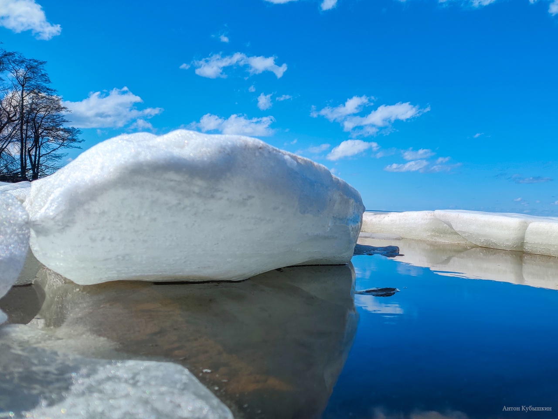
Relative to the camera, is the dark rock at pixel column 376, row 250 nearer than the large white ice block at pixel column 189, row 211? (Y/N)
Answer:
N
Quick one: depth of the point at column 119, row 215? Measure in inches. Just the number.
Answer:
36.8
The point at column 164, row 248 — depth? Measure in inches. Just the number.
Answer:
39.6
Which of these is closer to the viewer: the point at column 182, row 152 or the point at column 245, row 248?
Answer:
point at column 182, row 152
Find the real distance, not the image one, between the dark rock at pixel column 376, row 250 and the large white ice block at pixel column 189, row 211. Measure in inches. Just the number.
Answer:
57.7
